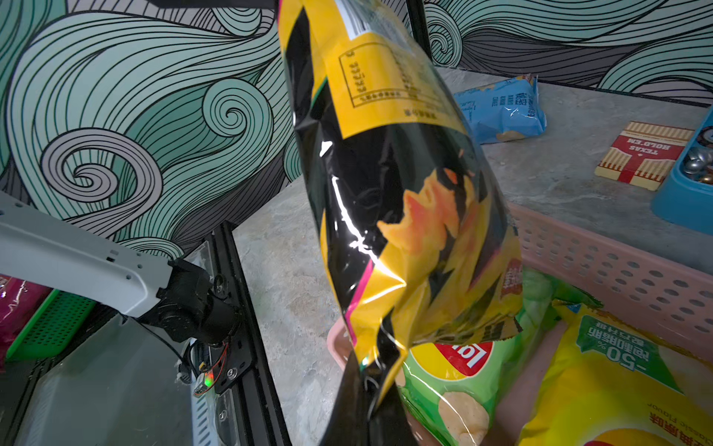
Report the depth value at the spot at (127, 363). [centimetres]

roughly 50.9 cm

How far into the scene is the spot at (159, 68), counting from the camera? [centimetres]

roughly 47.7 cm

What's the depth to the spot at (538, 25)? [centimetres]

roughly 48.8 cm

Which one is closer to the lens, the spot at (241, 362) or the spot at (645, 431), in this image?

the spot at (645, 431)

